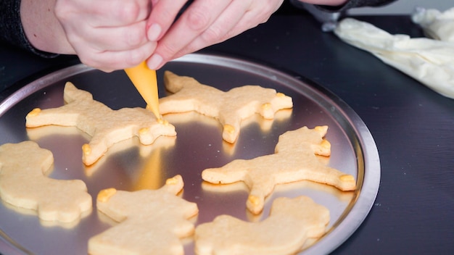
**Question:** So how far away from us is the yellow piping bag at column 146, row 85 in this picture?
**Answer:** ~0.674 meters.

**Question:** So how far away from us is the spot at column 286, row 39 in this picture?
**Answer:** ~0.844 meters.

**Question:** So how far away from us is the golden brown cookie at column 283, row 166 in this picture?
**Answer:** ~0.643 meters.

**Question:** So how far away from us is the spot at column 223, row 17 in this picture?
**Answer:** ~0.653 meters.

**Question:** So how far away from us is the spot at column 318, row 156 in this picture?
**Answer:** ~0.671 meters.

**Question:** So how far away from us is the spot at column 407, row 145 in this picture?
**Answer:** ~0.695 meters.

